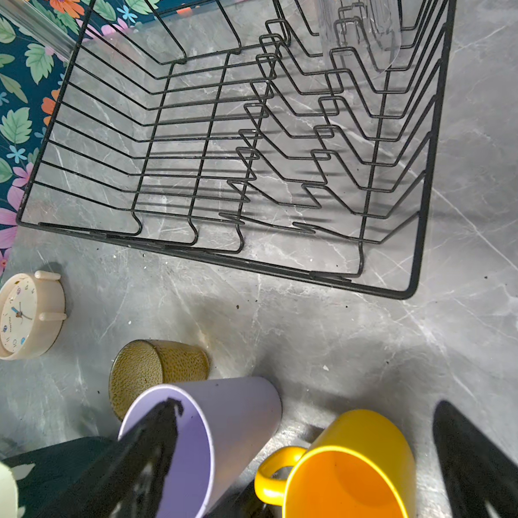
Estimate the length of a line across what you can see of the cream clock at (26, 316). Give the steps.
True size ~ 13.0 cm
Endpoints: (22, 273), (30, 357)
Apparent size = sqrt((30 - 22)**2 + (357 - 273)**2) = 84 px
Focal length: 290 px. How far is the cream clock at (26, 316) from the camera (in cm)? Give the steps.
Depth = focal length * true size / apparent size = 290 * 13.0 / 84 = 44.9 cm
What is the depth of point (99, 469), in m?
0.067
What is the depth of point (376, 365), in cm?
27.7
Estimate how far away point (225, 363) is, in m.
0.337
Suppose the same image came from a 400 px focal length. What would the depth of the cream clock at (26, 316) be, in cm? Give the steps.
Depth = focal length * true size / apparent size = 400 * 13.0 / 84 = 61.9 cm
